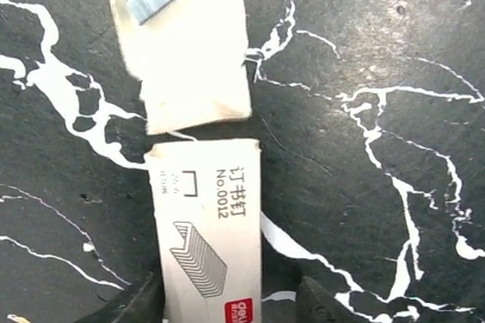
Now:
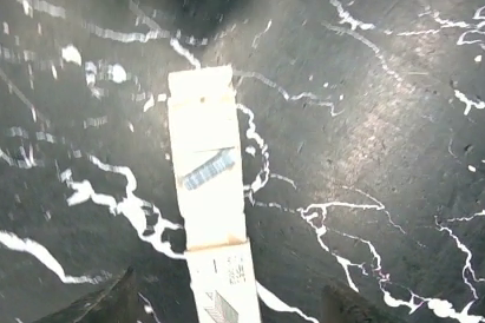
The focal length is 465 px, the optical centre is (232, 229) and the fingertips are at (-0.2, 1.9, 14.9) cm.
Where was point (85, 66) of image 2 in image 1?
out of view
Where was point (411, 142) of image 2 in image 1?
out of view
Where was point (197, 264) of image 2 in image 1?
[165, 179]
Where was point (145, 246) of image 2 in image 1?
[79, 147]
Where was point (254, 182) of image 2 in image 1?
[267, 42]
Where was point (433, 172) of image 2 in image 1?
out of view
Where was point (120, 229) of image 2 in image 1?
[35, 115]
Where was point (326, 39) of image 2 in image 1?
out of view
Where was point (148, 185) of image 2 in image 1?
[79, 38]
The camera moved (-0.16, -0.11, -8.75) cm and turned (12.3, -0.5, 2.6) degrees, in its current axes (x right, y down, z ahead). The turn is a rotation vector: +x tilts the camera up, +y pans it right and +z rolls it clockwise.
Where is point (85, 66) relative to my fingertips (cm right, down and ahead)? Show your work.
Match in image 1: out of view, so can't triangulate
Depth ≈ 20.8 cm
Right of the camera = (x - centre x) · depth / focal length = (85 - 232) · 20.8 / 465 = -6.6 cm
Down from the camera = (y - centre y) · depth / focal length = (66 - 229) · 20.8 / 465 = -7.3 cm
Offset = (right, down, depth) - fingertips = (-6.6, -7.3, 20.8) - (-0.2, 1.9, 14.9) = (-6.4, -9.2, 5.9) cm
Would the fingertips close on that exact spot? no
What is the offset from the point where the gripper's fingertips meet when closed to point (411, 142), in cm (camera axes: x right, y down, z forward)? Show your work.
Match in image 1: out of view, so can't triangulate
Depth ≈ 21.8 cm
Right of the camera = (x - centre x) · depth / focal length = (411 - 232) · 21.8 / 465 = 8.4 cm
Down from the camera = (y - centre y) · depth / focal length = (142 - 229) · 21.8 / 465 = -4.1 cm
Offset = (right, down, depth) - fingertips = (8.4, -4.1, 21.8) - (-0.2, 1.9, 14.9) = (8.6, -6.0, 6.9) cm
Would the fingertips close on that exact spot? no
